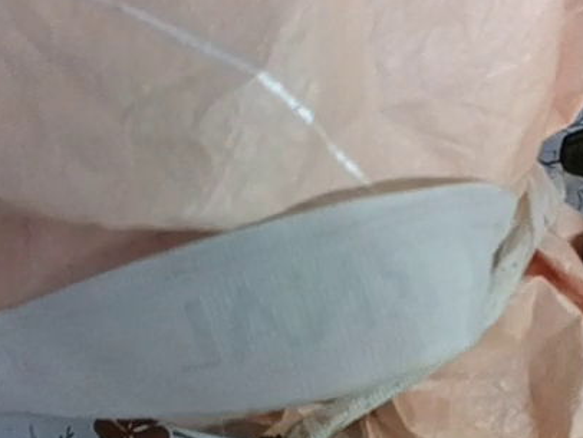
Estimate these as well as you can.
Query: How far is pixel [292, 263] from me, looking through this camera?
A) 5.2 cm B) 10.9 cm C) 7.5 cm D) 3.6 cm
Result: C
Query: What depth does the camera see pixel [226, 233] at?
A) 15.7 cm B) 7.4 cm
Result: B
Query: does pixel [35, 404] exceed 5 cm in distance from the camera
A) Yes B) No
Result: A
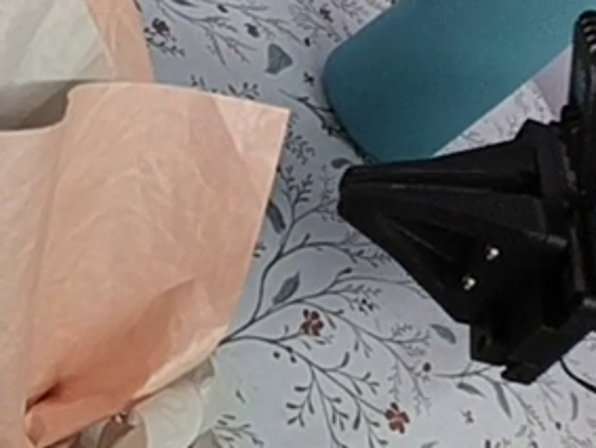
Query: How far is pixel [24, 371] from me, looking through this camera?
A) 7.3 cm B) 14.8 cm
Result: B
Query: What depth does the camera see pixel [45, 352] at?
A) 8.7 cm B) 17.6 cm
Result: B
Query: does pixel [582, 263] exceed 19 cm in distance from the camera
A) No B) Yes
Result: B
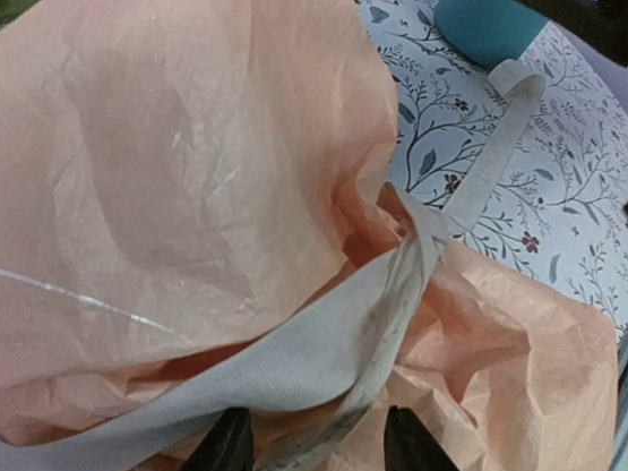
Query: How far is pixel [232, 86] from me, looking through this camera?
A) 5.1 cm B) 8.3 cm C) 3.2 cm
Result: B
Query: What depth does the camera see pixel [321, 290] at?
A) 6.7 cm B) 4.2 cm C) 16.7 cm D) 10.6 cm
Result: D
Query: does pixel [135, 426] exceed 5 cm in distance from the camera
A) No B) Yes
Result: B
